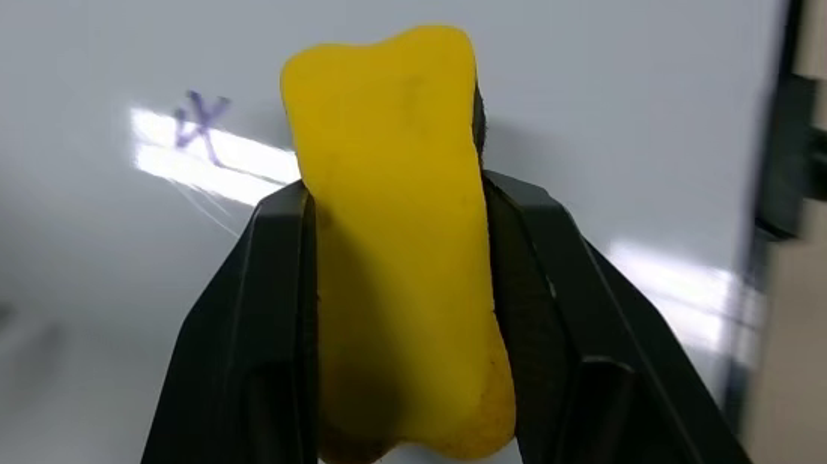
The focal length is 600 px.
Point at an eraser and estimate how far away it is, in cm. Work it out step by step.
Position in the image: (399, 235)
Endpoints: (374, 44), (421, 445)
Span in the image = √((421 − 374)² + (445 − 44)²) = 404 px
Real span ≈ 6.4 cm
Distance = focal length × real span / span in the image = 600 × 6.4 / 404 = 9.5 cm
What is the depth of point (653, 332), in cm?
6.5
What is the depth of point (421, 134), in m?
0.094
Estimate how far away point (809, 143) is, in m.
0.119
